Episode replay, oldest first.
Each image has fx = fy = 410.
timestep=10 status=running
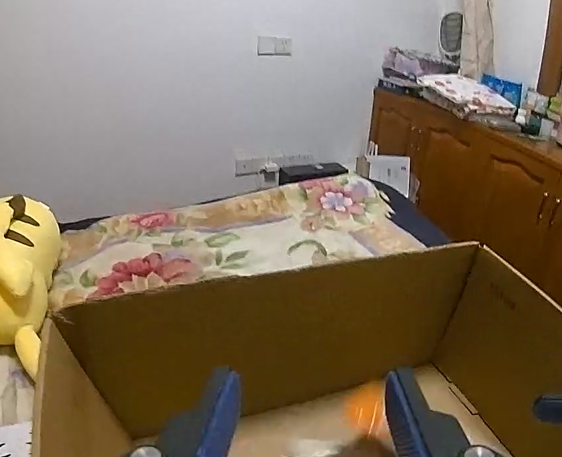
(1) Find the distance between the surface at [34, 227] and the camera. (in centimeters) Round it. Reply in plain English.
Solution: From the lens, the surface at [34, 227] is about 80 cm away.
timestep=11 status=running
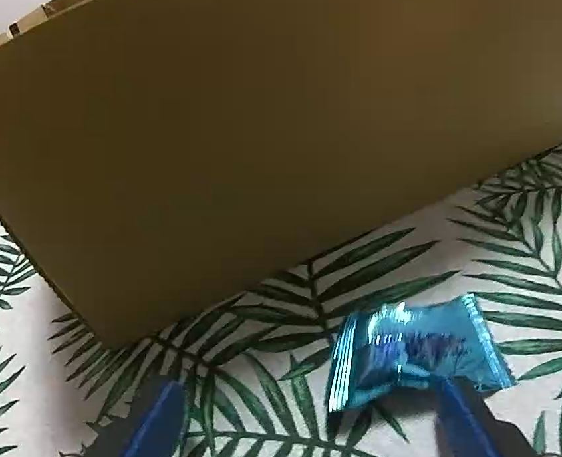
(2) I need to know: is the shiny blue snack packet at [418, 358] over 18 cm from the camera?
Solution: No
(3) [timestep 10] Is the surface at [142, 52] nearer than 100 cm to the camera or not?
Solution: No
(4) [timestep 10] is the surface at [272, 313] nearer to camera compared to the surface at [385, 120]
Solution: Yes
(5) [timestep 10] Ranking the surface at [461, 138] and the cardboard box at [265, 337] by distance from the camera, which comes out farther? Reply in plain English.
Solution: For the surface at [461, 138] versus the cardboard box at [265, 337], the deeper object is the surface at [461, 138].
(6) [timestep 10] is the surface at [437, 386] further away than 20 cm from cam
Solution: Yes
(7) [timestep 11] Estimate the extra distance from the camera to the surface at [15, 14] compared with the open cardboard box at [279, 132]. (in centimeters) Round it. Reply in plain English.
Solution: Relative to the camera, the surface at [15, 14] is deeper than the open cardboard box at [279, 132] by 120 cm.
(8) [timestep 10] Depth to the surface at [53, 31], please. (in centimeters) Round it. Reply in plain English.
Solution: The z-distance from the camera to the surface at [53, 31] is 137 cm.
